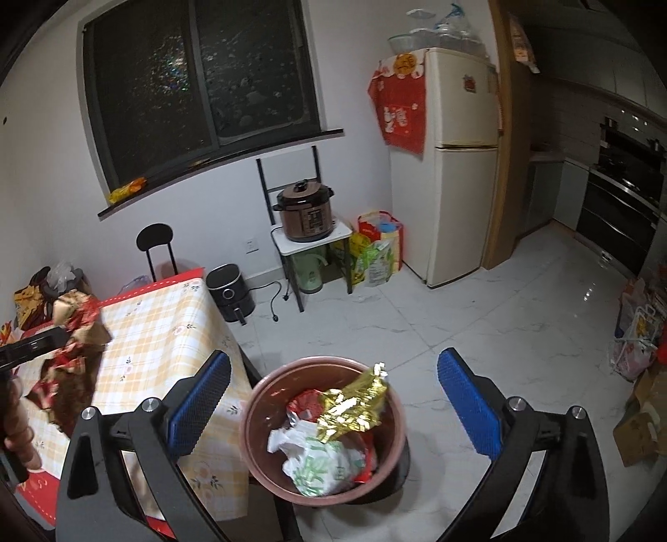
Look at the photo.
Judging from the image, how far is the brown pressure cooker @ (307, 212) from the black chair @ (154, 236)? About 78.5 cm.
From pixel (289, 333), how far is pixel (222, 154)? About 111.0 cm.
Range to pixel (180, 124)? About 110.9 cm.
whats closer to the camera pixel (222, 154) or the black chair @ (154, 236) The black chair @ (154, 236).
For my depth test, please say which of pixel (348, 418) and the small stand @ (313, 242) is the farther object. The small stand @ (313, 242).
If I'm looking through this camera, how far away is the brown pressure cooker @ (307, 212)? About 118.8 cm.
What distance is the pale fridge @ (455, 166) from the camera at? About 107.3 cm.
